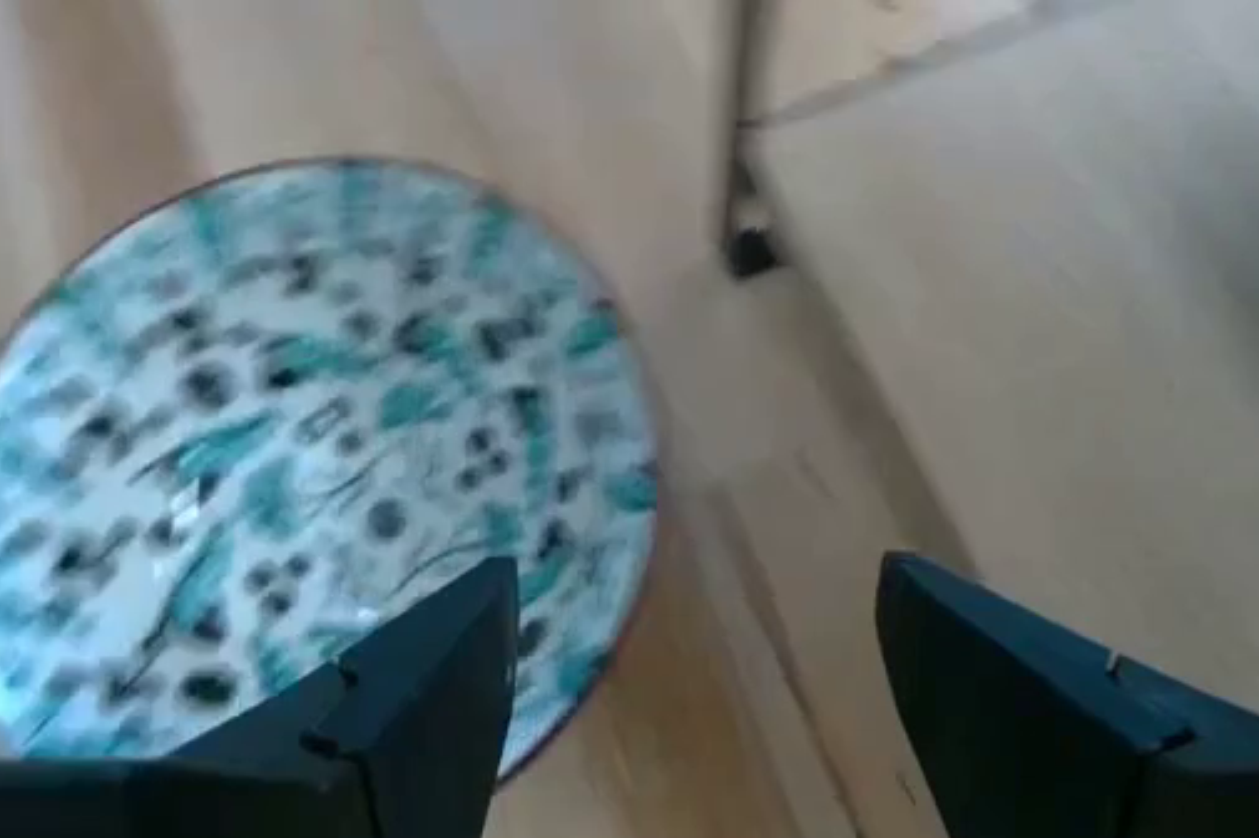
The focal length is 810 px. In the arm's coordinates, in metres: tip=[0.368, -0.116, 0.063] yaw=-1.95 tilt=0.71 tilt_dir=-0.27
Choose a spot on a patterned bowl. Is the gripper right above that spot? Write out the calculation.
Patterned bowl: pixel (309, 406)
Spot straight below the gripper: (712, 647)
Error right in the picture ~ -0.089 m
Error up in the picture ~ 0.052 m
Picture right, in the arm's axes = (cos(yaw), sin(yaw)) = (cos(-1.95), sin(-1.95)) = (-0.370, -0.929)
Picture up, in the arm's axes = (-sin(yaw), cos(yaw)) = (0.929, -0.370)
Move = error right * picture right + error up * picture up = -0.089 * (-0.370, -0.929) + 0.052 * (0.929, -0.370) = (0.081, 0.063) m
New position = tip + move = (0.368, -0.116) + (0.081, 0.063) = (0.449, -0.053) m
Distance to move = sqrt(0.081**2 + 0.063**2) = 0.103 m
Lined up (within 0.02 m)? 0.103 >= 0.02, so no
